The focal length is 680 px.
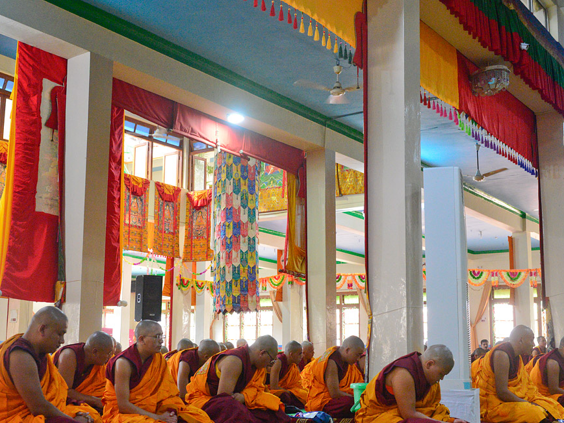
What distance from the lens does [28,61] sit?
254 inches

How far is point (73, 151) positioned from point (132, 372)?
2.57 m

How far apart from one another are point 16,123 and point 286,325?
12.6 m

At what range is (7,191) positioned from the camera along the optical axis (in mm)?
6239

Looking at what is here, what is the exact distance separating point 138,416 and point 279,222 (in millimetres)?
10869

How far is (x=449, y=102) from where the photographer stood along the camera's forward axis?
7086 millimetres

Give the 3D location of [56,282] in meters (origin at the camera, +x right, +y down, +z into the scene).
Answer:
(-2.09, 0.66, 6.33)

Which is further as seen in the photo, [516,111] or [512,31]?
[516,111]

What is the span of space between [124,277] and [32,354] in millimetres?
11454

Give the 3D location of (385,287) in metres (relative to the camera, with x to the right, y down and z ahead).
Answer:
(0.81, 0.60, 5.34)

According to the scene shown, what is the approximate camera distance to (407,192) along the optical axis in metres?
5.36

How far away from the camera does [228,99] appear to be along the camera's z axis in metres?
8.22

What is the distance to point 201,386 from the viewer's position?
18.9 ft

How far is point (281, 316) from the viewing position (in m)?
21.5

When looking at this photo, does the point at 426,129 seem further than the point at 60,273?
Yes

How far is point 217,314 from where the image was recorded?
9895 mm

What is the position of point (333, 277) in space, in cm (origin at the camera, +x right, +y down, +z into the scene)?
(73, 93, 960)

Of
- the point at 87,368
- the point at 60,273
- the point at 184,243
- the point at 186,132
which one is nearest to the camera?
the point at 87,368

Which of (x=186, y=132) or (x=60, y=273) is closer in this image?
(x=60, y=273)

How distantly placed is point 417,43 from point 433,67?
1024mm

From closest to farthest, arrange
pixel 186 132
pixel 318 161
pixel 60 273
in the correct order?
pixel 60 273 → pixel 186 132 → pixel 318 161

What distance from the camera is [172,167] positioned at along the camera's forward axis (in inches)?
579

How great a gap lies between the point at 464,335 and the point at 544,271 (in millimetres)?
4022
